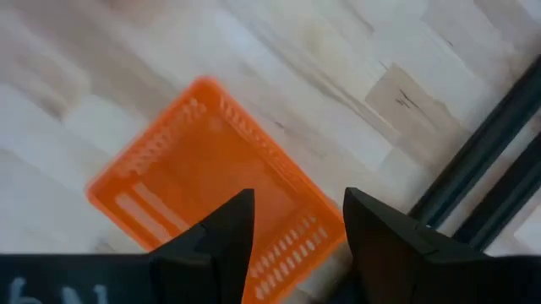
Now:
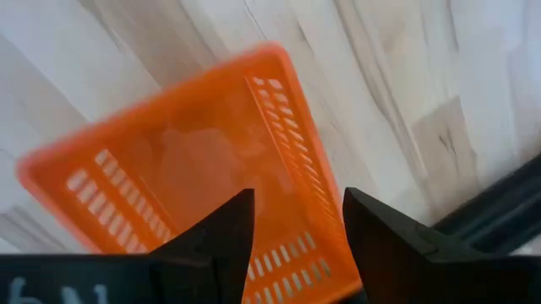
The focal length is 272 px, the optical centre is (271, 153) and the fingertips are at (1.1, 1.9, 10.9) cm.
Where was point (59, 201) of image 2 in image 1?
[118, 215]
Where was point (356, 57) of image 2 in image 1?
[290, 65]
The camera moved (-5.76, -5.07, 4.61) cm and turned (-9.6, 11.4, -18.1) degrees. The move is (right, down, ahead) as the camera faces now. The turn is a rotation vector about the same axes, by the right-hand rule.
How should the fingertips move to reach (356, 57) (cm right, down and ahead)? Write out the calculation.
Match in image 1: (290, 65)
Lens distortion: small
Without the rotation = (290, 65) rotated by (9.6, -11.4, 18.1) degrees = (272, 15)
Parallax in x = 272 - 356 = -84 px
Pixels from centre = 272 - 271 = 1 px
Depth = (focal length * move right - pixels from centre * move ahead) / parallax = (272 * (-5.76) - 1 * 4.61) / (-84) = (-1566.72 - 4.61) / (-84) = -1571.33 / (-84) = 18.7 cm
Right of the camera = (x - centre x) * depth / focal length = (356 - 271) * 18.7 / 272 = 5.8 cm
Down from the camera = (y - centre y) * depth / focal length = (57 - 153) * 18.7 / 272 = -6.6 cm
From the fingertips = (right, down, depth) - fingertips = (5.8, -6.6, 18.7) - (1.1, 1.9, 10.9) = (4.7, -8.5, 7.8) cm
Would closing now pinch that exact spot? no
